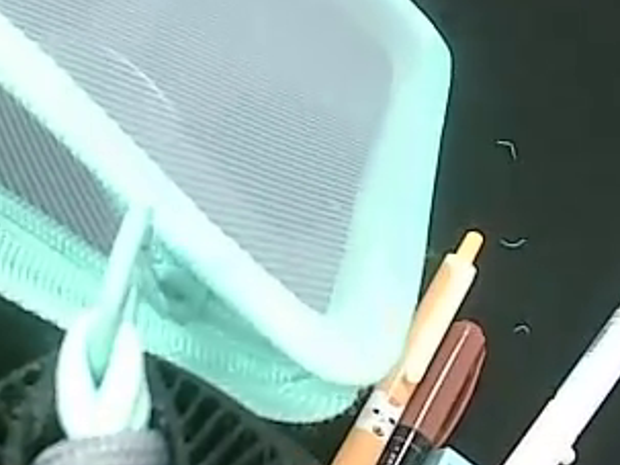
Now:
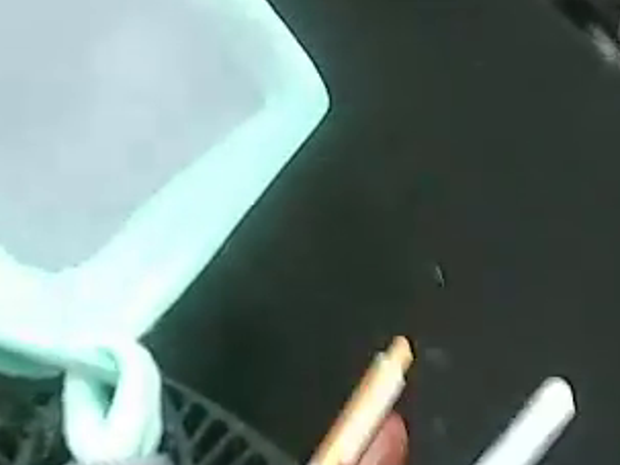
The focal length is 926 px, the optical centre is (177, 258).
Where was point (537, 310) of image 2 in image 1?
out of view
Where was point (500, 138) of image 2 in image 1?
out of view
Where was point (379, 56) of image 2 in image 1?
out of view
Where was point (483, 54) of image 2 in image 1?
out of view
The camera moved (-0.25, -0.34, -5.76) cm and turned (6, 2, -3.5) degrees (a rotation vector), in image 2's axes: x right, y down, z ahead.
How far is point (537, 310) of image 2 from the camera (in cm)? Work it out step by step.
Same point in image 1: out of view, so can't triangulate
Depth by eye ≈ 38.2 cm
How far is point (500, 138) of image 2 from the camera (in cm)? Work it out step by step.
Same point in image 1: out of view, so can't triangulate
Depth by eye ≈ 40.9 cm
